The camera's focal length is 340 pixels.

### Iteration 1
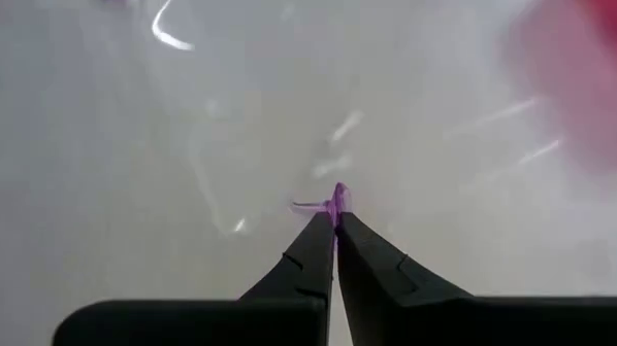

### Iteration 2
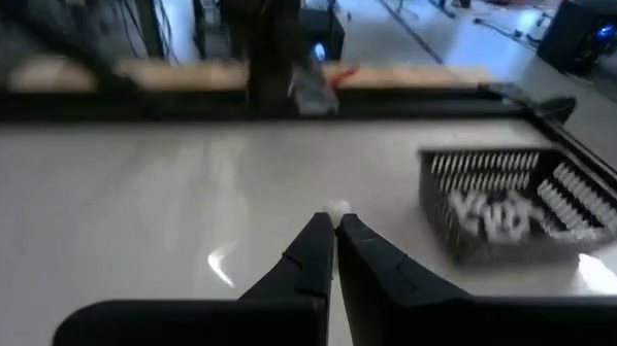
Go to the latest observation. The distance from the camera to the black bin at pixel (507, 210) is 12.7 inches.
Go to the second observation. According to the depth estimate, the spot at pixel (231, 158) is 14.2 inches from the camera.
